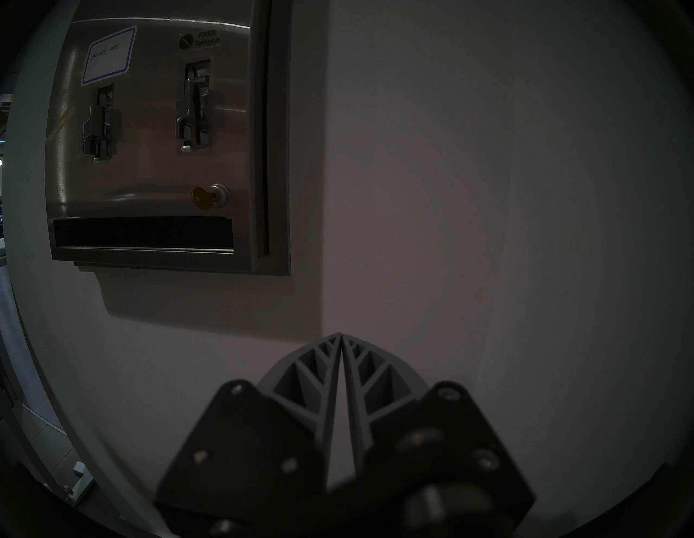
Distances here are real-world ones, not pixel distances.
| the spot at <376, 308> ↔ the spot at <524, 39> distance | 37 centimeters |
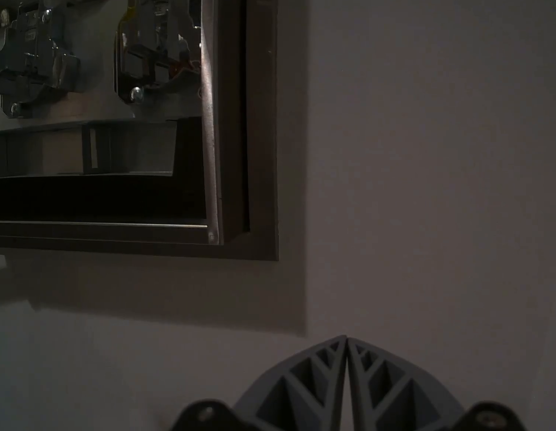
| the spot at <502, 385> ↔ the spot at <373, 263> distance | 17 centimeters |
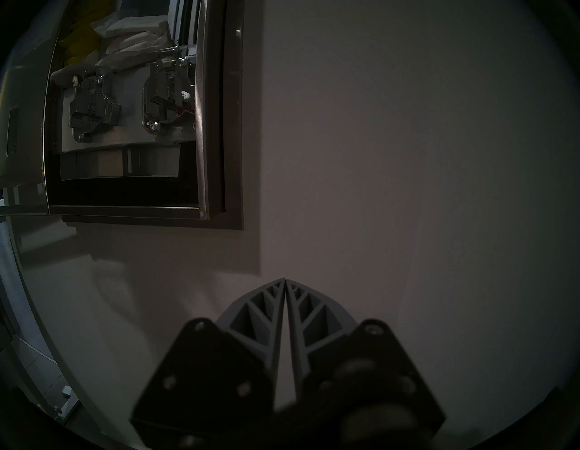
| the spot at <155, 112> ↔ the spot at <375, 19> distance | 30 centimeters |
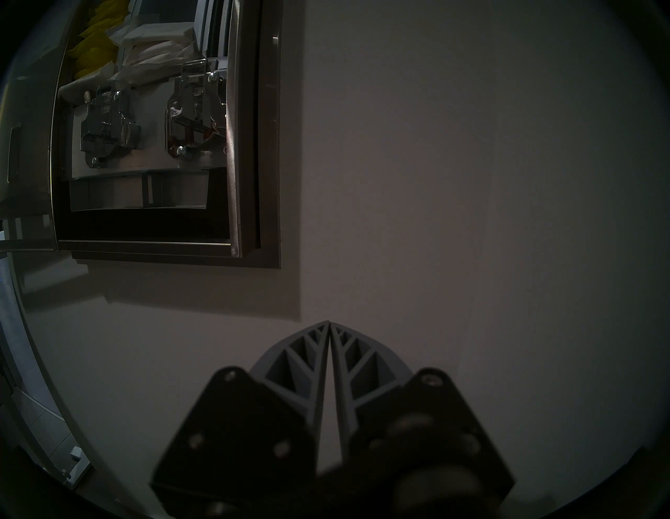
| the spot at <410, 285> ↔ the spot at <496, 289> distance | 11 centimeters |
